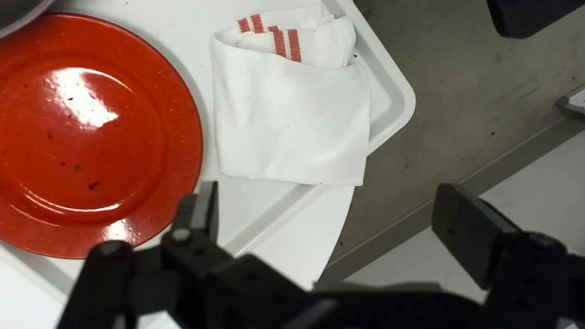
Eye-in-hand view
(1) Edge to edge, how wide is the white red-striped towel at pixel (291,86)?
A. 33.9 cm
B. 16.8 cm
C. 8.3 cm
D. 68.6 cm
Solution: B. 16.8 cm
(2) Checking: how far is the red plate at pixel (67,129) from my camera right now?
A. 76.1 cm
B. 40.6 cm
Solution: B. 40.6 cm
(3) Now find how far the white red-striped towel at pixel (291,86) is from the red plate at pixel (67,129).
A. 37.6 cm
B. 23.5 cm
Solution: B. 23.5 cm
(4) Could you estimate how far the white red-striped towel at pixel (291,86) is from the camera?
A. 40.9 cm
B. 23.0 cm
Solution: A. 40.9 cm
